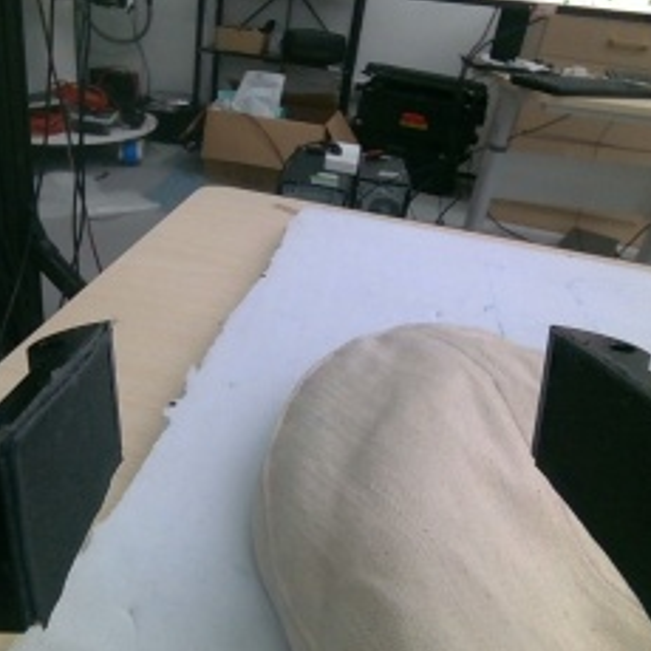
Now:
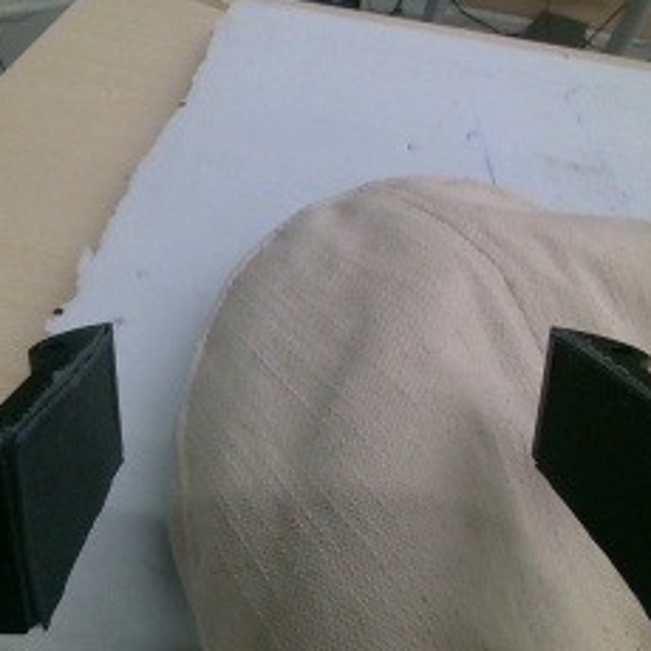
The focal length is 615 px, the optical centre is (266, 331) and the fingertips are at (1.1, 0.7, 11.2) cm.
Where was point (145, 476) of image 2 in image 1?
[236, 511]
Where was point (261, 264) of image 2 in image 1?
[325, 369]
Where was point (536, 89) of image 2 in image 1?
[543, 279]
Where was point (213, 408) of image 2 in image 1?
[290, 450]
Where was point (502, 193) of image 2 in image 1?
[500, 337]
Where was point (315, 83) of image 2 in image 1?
[365, 266]
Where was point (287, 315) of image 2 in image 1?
[342, 396]
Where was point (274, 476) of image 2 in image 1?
[333, 479]
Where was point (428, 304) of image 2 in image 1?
[437, 387]
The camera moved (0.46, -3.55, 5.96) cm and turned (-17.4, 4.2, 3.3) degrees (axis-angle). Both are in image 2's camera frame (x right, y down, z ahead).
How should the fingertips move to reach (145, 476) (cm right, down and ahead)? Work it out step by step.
In image 1: (236, 511)
Lens distortion: small
With the camera's turn undone = (236, 511) rotated by (17.4, -4.2, -3.3) degrees = (197, 322)
Disparity in y = 322 - 476 = -154 px
Pixels from centre = 322 - 331 = -9 px
Depth = (focal length * move down - pixels from centre * move ahead) / disparity = (615 * (-3.55) - (-9) * 5.96) / (-154) = (-2183.25 - (-53.64)) / (-154) = -2129.61 / (-154) = 13.8 cm
Right of the camera = (x - centre x) * depth / focal length = (145 - 266) * 13.8 / 615 = -2.7 cm
Down from the camera = (y - centre y) * depth / focal length = (476 - 331) * 13.8 / 615 = 3.3 cm
Offset = (right, down, depth) - fingertips = (-2.7, 3.3, 13.8) - (1.1, 0.7, 11.2) = (-3.8, 2.6, 2.6) cm
If I closed now, would that point be between the fingertips? no
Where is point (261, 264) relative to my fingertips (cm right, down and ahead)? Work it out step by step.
In image 1: (325, 369)
Lens distortion: small
With the camera's turn undone = (325, 369) rotated by (17.4, -4.2, -3.3) degrees = (277, 177)
Disparity in y = 177 - 264 = -87 px
Pixels from centre = 177 - 331 = -154 px
Depth = (focal length * move down - pixels from centre * move ahead) / disparity = (615 * (-3.55) - (-154) * 5.96) / (-87) = (-2183.25 - (-917.84)) / (-87) = -1265.41 / (-87) = 14.5 cm
Right of the camera = (x - centre x) * depth / focal length = (261 - 266) * 14.5 / 615 = -0.1 cm
Down from the camera = (y - centre y) * depth / focal length = (264 - 331) * 14.5 / 615 = -1.6 cm
Offset = (right, down, depth) - fingertips = (-0.1, -1.6, 14.5) - (1.1, 0.7, 11.2) = (-1.2, -2.3, 3.3) cm
If I closed now, would that point be between the fingertips? no
